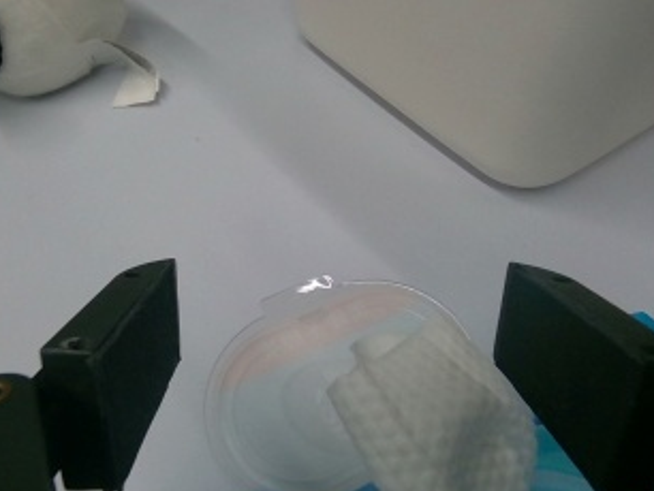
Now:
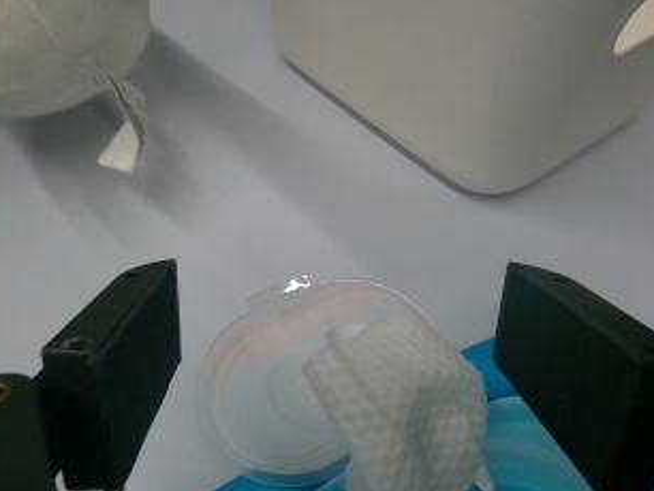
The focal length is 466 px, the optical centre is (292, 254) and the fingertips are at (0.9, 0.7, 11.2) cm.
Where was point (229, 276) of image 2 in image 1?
[242, 273]
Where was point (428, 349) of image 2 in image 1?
[472, 371]
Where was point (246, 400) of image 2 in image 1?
[260, 415]
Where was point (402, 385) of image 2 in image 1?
[443, 416]
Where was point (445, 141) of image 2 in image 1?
[477, 130]
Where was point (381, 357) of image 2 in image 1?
[418, 381]
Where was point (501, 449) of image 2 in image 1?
[547, 485]
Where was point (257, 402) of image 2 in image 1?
[272, 417]
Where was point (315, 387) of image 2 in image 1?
[340, 413]
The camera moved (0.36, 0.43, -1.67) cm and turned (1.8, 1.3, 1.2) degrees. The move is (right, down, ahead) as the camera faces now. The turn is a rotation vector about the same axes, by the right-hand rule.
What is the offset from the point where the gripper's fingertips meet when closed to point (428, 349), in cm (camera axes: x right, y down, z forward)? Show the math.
Same point in image 1: (472, 371)
Lens distortion: small
With the camera's turn undone = (472, 371) rotated by (-1.8, -1.3, -1.2) degrees = (464, 382)
Shift in x = 464 - 428 = 36 px
Pixels from centre = 464 - 292 = 172 px
Depth = (focal length * move right - pixels from centre * move ahead) / shift = (466 * 0.36 - 172 * (-1.67)) / 36 = (167.76 - (-287.24)) / 36 = 455 / 36 = 12.6 cm
Right of the camera = (x - centre x) * depth / focal length = (428 - 292) * 12.6 / 466 = 3.7 cm
Down from the camera = (y - centre y) * depth / focal length = (349 - 254) * 12.6 / 466 = 2.6 cm
From the fingertips = (right, down, depth) - fingertips = (3.7, 2.6, 12.6) - (0.9, 0.7, 11.2) = (2.8, 1.9, 1.4) cm
Would the fingertips close on that exact spot? no
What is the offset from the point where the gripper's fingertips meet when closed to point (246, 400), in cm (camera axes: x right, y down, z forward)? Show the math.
Same point in image 1: (260, 415)
Lens distortion: small
With the camera's turn undone = (260, 415) rotated by (-1.8, -1.3, -1.2) degrees = (253, 433)
Shift in y = 433 - 400 = 33 px
Pixels from centre = 433 - 254 = 179 px
Depth = (focal length * move down - pixels from centre * move ahead) / shift = (466 * 0.43 - 179 * (-1.67)) / 33 = (200.38 - (-298.93)) / 33 = 499.31 / 33 = 15.1 cm
Right of the camera = (x - centre x) * depth / focal length = (246 - 292) * 15.1 / 466 = -1.5 cm
Down from the camera = (y - centre y) * depth / focal length = (400 - 254) * 15.1 / 466 = 4.7 cm
From the fingertips = (right, down, depth) - fingertips = (-1.5, 4.7, 15.1) - (0.9, 0.7, 11.2) = (-2.4, 4.0, 3.9) cm
Would the fingertips close on that exact spot? no
